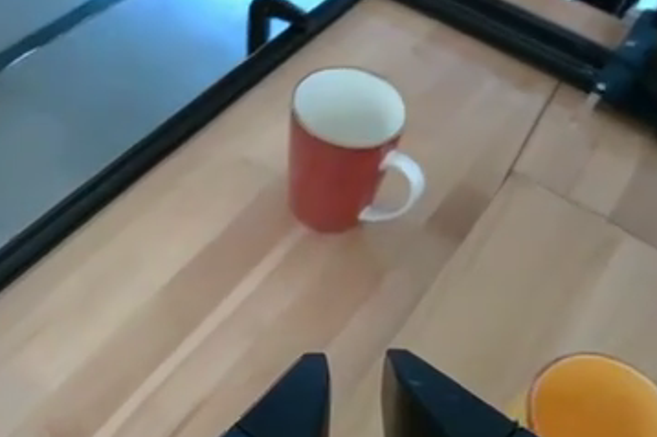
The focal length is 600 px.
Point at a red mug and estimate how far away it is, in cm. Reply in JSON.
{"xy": [347, 123], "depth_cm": 45.9}
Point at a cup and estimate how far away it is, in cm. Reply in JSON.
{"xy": [597, 408], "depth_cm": 33.4}
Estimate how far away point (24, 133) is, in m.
1.680
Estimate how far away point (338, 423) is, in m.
0.419
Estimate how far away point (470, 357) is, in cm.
45.0
